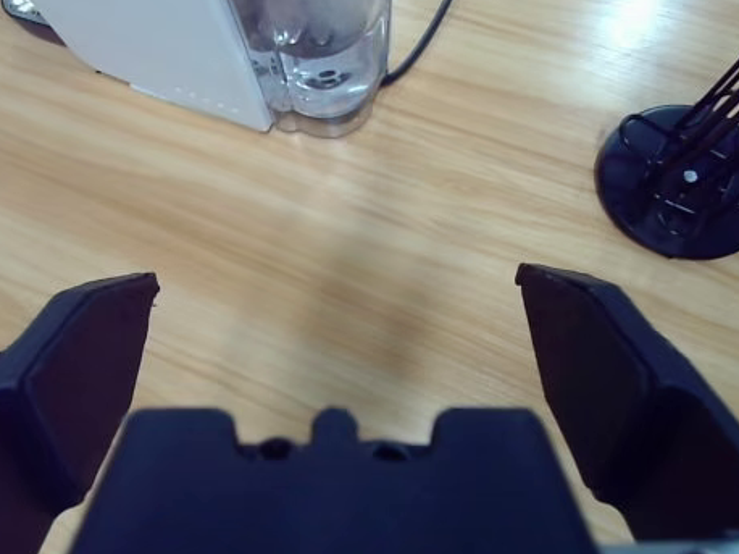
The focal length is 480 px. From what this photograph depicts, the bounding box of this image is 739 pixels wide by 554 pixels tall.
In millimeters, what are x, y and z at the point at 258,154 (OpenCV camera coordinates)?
(-83, -92, 358)

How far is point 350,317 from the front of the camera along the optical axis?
320 millimetres

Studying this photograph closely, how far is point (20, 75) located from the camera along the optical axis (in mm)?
388

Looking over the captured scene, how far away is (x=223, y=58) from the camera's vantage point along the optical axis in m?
0.29

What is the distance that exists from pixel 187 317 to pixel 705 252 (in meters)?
0.34

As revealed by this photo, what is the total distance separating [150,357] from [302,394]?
10.8 centimetres

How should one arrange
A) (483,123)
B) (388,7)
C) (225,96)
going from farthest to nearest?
(483,123) > (225,96) > (388,7)

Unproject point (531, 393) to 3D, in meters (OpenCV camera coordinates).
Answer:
(0.100, 0.072, 0.303)

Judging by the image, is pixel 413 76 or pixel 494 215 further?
pixel 413 76

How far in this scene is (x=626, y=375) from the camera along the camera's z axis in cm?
8.0

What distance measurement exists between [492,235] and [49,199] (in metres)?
0.33

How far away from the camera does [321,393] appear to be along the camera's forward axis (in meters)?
0.30

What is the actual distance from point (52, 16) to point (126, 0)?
0.10 meters

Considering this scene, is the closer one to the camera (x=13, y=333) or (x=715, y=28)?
(x=13, y=333)

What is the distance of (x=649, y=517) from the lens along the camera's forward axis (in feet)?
0.26

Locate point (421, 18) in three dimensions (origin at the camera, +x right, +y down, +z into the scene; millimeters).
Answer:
(40, -201, 387)

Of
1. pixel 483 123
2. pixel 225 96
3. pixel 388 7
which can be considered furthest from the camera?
pixel 483 123

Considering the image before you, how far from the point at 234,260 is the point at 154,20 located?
0.15 metres

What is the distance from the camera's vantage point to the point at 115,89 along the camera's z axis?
14.94 inches

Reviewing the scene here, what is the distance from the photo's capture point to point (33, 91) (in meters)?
0.38

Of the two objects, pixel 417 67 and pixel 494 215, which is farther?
pixel 417 67

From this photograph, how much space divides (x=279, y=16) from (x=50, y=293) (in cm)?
24.7

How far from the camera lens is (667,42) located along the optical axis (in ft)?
1.23
